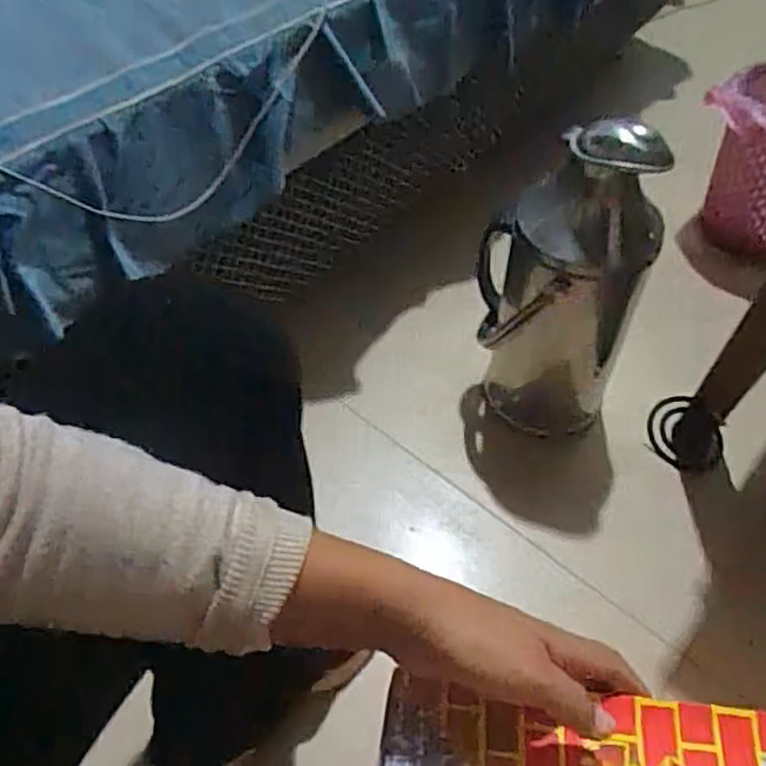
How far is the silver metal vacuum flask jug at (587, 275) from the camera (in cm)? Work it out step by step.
Edges: (626, 117), (512, 425)
Real size ≈ 36.7 cm
Apparent size = √((626 - 512)² + (425 - 117)²) = 328 px
Focal length ≈ 700 px
Depth = focal length · real size / apparent size = 700 · 36.7 / 328 = 78.3 cm
